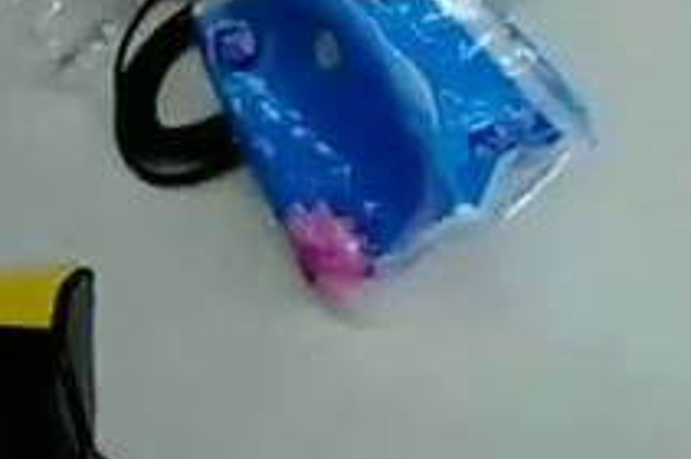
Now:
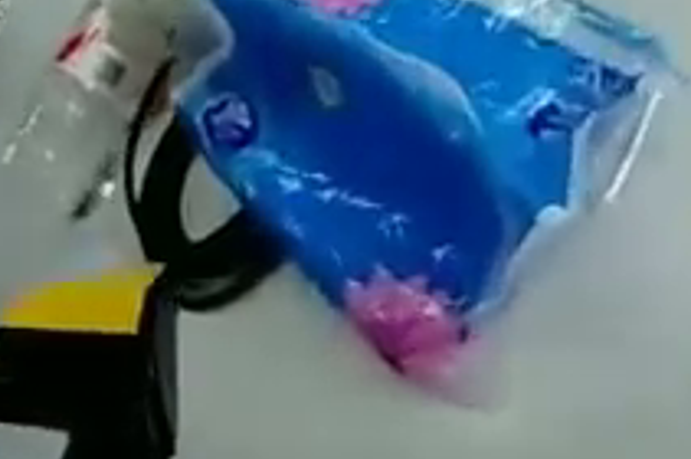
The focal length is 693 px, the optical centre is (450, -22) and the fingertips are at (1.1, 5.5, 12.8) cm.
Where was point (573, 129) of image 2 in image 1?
[501, 152]
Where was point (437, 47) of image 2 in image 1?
[421, 51]
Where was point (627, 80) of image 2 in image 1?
[553, 132]
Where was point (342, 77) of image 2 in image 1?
[341, 45]
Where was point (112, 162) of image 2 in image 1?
[109, 28]
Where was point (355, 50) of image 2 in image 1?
[358, 30]
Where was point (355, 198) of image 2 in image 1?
[319, 142]
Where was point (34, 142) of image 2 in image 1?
out of view
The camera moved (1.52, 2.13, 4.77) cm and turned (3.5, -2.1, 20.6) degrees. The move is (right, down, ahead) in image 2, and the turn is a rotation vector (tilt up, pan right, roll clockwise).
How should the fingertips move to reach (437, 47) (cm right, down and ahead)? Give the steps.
Match in image 1: (421, 51)
Lens distortion: small
Without the rotation = (421, 51) rotated by (-3.5, 2.1, -20.6) degrees = (481, 94)
Disparity in y = 94 - 47 = 47 px
Pixels from centre = 94 - (-22) = 116 px
Depth = (focal length * move down - pixels from centre * move ahead) / disparity = (693 * 2.13 - 116 * 4.77) / 47 = (1476.09 - 553.32) / 47 = 922.77 / 47 = 19.6 cm
Right of the camera = (x - centre x) * depth / focal length = (437 - 450) * 19.6 / 693 = -0.4 cm
Down from the camera = (y - centre y) * depth / focal length = (47 - (-22)) * 19.6 / 693 = 2.0 cm
From the fingertips = (right, down, depth) - fingertips = (-0.4, 2.0, 19.6) - (1.1, 5.5, 12.8) = (-1.5, -3.5, 6.8) cm
Is that point where the fingertips would close? no
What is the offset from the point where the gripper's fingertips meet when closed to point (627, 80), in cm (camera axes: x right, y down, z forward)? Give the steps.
Match in image 1: (553, 132)
Lens distortion: small
Without the rotation = (553, 132) rotated by (-3.5, 2.1, -20.6) degrees = (637, 126)
Disparity in y = 126 - 80 = 46 px
Pixels from centre = 126 - (-22) = 148 px
Depth = (focal length * move down - pixels from centre * move ahead) / disparity = (693 * 2.13 - 148 * 4.77) / 46 = (1476.09 - 705.96) / 46 = 770.13 / 46 = 16.7 cm
Right of the camera = (x - centre x) * depth / focal length = (627 - 450) * 16.7 / 693 = 4.3 cm
Down from the camera = (y - centre y) * depth / focal length = (80 - (-22)) * 16.7 / 693 = 2.5 cm
From the fingertips = (right, down, depth) - fingertips = (4.3, 2.5, 16.7) - (1.1, 5.5, 12.8) = (3.2, -3.0, 3.9) cm
Is that point where the fingertips would close? no
